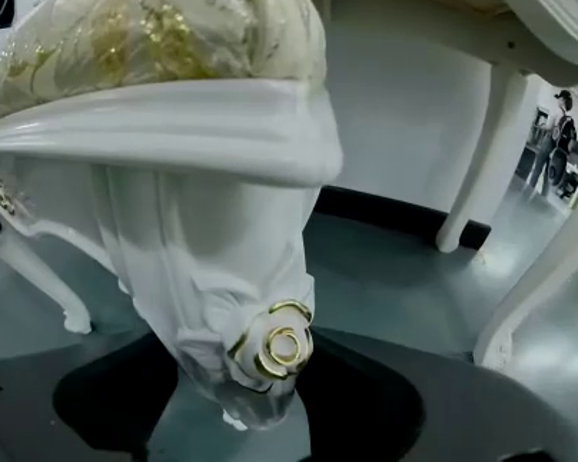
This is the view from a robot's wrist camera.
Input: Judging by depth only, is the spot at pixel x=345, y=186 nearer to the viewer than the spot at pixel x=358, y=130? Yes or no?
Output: no
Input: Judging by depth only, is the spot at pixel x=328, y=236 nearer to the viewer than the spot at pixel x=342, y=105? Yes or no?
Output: no
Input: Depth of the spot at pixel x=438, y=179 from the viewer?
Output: about 53.3 centimetres
